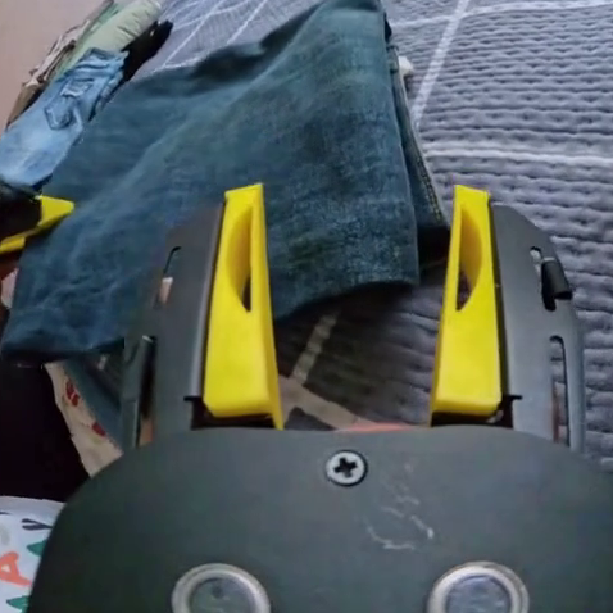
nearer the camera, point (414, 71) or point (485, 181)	Point (485, 181).
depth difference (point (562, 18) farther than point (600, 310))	38 mm.
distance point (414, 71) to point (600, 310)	246 mm.
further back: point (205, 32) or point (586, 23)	Point (205, 32).
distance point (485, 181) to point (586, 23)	181 mm.
